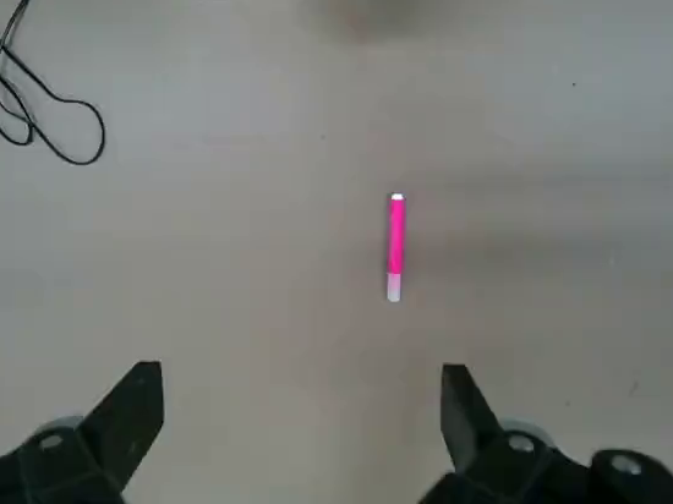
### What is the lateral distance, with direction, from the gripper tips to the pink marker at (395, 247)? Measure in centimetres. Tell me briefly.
Close to 8.1 cm right.

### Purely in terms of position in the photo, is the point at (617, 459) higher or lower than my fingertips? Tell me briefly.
In the photo, the point at (617, 459) appears lower than the fingertips.

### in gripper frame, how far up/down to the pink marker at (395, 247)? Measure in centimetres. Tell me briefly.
It's 4.0 cm down.

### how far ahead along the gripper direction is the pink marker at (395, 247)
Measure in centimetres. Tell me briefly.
Around 42.1 cm forward.

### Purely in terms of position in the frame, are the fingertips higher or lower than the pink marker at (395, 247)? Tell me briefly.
In the frame, the fingertips appear lower than the pink marker at (395, 247).

